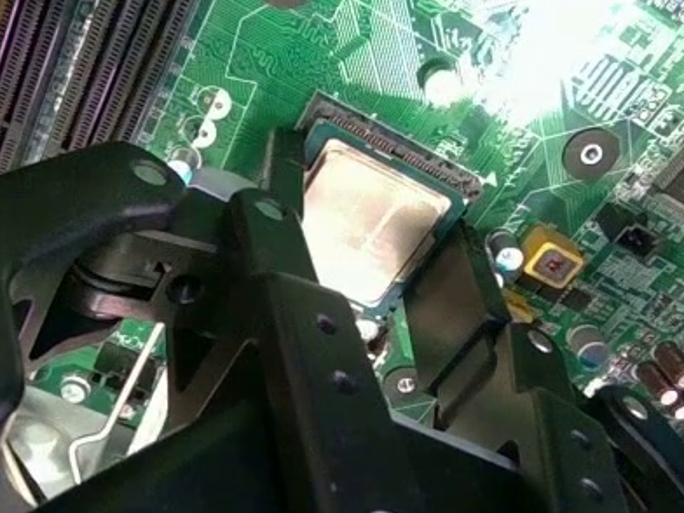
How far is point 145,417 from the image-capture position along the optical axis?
0.543 ft

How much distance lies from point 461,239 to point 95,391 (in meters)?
0.107

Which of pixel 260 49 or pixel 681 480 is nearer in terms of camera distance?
pixel 681 480

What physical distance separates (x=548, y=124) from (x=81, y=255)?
3.92 inches

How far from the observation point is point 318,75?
14.2cm

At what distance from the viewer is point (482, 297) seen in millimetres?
131

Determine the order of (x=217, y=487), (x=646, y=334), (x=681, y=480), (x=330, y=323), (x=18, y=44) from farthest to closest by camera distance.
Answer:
(x=646, y=334), (x=18, y=44), (x=681, y=480), (x=330, y=323), (x=217, y=487)

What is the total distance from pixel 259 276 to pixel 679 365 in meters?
0.125

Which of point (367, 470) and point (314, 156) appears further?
point (314, 156)

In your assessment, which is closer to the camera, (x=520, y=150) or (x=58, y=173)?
(x=58, y=173)

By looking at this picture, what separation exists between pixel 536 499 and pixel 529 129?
0.286ft

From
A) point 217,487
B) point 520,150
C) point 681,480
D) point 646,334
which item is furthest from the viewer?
point 646,334

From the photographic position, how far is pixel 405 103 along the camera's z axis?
14.6cm

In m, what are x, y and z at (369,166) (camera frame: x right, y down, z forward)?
(0.006, -0.019, 0.144)

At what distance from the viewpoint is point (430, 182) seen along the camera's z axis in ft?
0.483

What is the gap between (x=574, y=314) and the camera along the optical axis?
17.5cm

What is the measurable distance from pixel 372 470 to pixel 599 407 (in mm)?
67

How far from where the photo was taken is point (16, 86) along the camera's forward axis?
13.5 cm

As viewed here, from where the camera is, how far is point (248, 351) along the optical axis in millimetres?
88

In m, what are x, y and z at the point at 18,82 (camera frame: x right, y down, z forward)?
(-0.065, -0.035, 0.135)

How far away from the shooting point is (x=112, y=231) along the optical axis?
9.6 centimetres

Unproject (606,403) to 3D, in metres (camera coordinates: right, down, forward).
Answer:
(0.046, 0.026, 0.121)

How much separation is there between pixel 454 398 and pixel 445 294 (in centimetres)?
2.5
